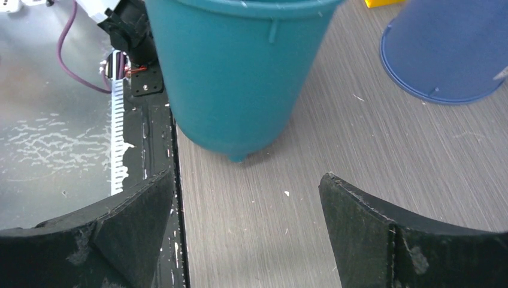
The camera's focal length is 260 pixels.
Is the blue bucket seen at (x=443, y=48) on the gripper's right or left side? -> Right
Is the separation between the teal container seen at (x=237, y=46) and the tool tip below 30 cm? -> Yes
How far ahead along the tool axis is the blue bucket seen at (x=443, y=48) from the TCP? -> 29.9 cm
